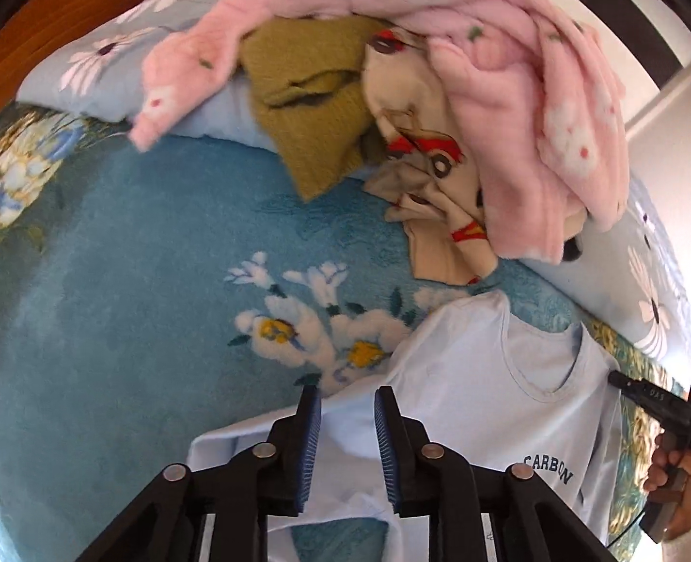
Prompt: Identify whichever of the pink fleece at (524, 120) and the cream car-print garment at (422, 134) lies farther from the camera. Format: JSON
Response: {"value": "cream car-print garment"}

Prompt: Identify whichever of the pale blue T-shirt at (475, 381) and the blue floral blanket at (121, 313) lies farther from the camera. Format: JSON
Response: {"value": "pale blue T-shirt"}

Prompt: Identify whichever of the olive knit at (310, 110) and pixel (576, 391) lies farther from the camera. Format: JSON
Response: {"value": "pixel (576, 391)"}

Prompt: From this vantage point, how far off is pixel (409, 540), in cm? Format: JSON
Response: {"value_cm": 14.8}

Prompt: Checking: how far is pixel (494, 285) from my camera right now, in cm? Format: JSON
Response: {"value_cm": 27.2}

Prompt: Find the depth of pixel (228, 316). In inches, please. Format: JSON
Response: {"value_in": 7.9}

